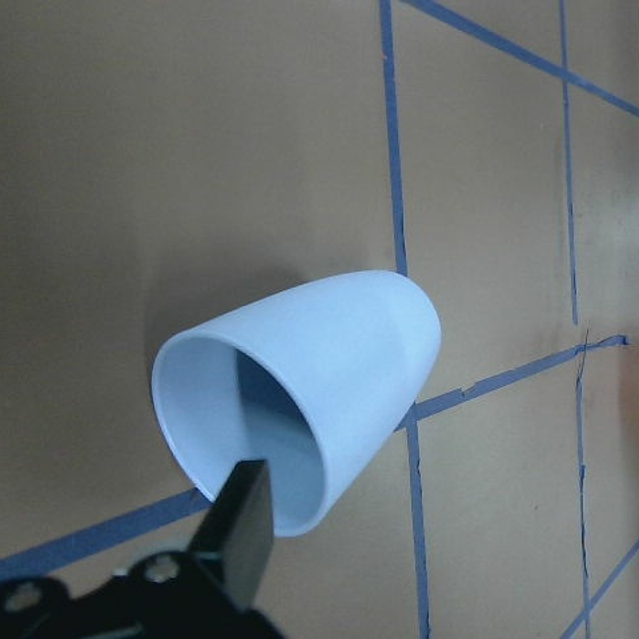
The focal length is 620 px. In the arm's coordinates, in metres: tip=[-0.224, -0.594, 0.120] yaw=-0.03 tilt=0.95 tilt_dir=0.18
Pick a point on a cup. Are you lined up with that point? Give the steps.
Cup: at (300, 380)
Going straight down, the gripper lands at: (321, 442)
Offset right in the picture ≈ -0.003 m
Offset up in the picture ≈ 0.019 m
Picture right, in the arm's axes = (cos(yaw), sin(yaw)) = (cos(-0.03), sin(-0.03)) = (1.000, -0.030)
Picture up, in the arm's axes = (-sin(yaw), cos(yaw)) = (0.030, 1.000)
Move = offset right × picture right + offset up × picture up = -0.003 × (1.000, -0.030) + 0.019 × (0.030, 1.000) = (-0.002, 0.019) m
Goal = tip + move = (-0.224, -0.594) + (-0.002, 0.019) = (-0.226, -0.575) m
Distance to move = √((-0.002)² + 0.019²) = 0.019 m
Lined up (within 0.02 m)? 0.019 < 0.02, so yes
